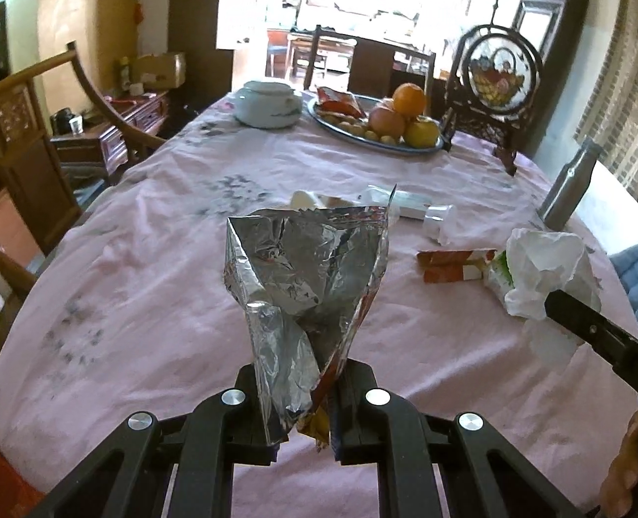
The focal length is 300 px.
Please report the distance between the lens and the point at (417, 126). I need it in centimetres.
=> 57.0 centimeters
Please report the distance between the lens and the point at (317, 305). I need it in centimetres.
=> 8.1 centimeters
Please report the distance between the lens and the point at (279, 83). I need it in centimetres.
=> 52.3 centimeters
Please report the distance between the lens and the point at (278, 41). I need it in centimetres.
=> 320.9 centimeters
